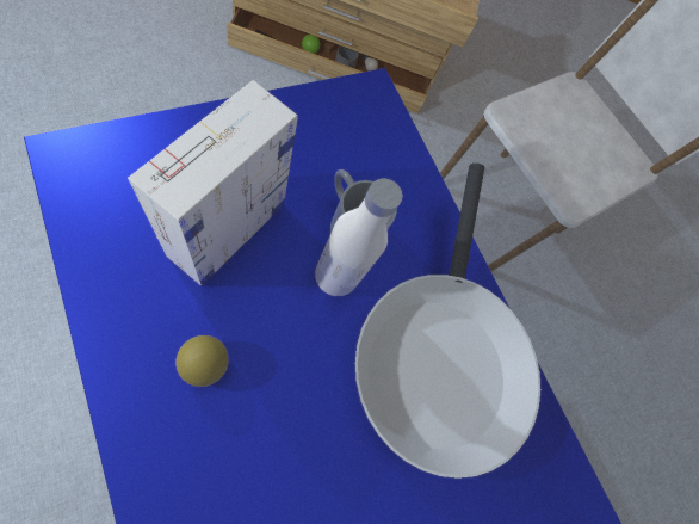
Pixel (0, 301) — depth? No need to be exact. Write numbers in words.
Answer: One thousand two hundred fifty-eight millimetres
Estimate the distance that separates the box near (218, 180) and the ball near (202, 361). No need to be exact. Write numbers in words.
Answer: Two hundred millimetres
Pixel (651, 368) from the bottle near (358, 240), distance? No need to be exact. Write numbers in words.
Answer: One thousand seven hundred millimetres
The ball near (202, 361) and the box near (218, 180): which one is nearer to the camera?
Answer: The box
